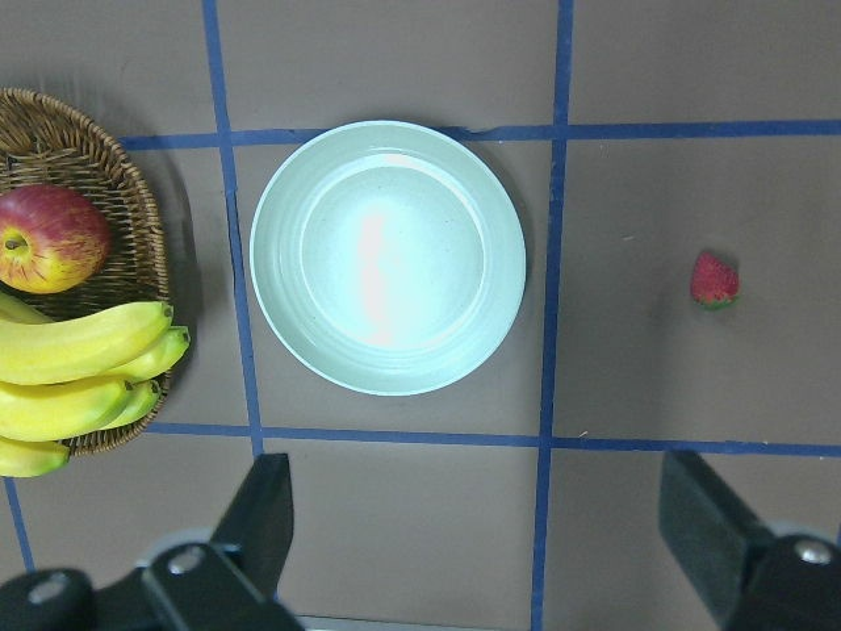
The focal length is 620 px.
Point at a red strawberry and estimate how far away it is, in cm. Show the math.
Position in the image: (714, 288)
Edges: (693, 270), (734, 299)
Apparent span = √((734 - 693)² + (299 - 270)²) = 50 px
Actual span ≈ 3.2 cm
Distance from the camera = focal length × actual span / apparent span = 620 × 3.2 / 50 = 39.7 cm
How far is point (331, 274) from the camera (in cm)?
45.9
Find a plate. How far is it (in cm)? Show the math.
Position in the image: (386, 255)
Edges: (250, 258), (524, 258)
Apparent span = 524 - 250 = 274 px
Actual span ≈ 19.6 cm
Distance from the camera = focal length × actual span / apparent span = 620 × 19.6 / 274 = 44.4 cm
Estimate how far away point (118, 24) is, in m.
0.429
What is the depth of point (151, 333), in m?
0.406
